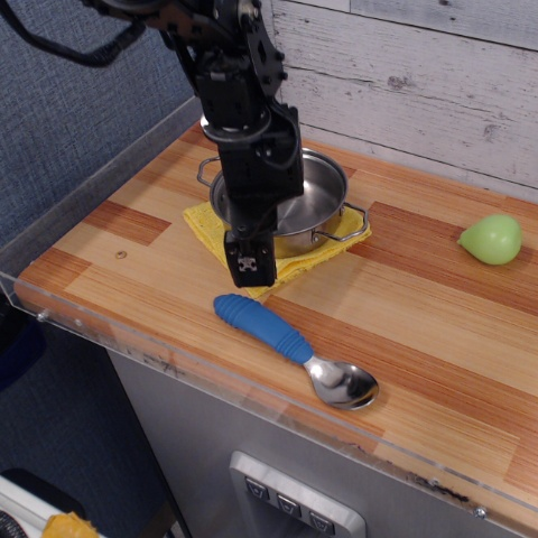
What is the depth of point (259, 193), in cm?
41.5
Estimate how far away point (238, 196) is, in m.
0.413
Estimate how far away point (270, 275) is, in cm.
43.1
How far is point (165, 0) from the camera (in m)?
0.265
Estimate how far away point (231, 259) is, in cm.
41.6
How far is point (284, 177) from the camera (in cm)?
40.7
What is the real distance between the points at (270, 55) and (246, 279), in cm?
14.4
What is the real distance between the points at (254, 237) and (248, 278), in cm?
4.6
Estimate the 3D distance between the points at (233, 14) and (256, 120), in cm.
7.5
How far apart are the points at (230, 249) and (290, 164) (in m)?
0.063
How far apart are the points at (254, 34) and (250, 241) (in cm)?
11.9
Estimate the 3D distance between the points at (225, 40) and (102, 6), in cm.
5.8
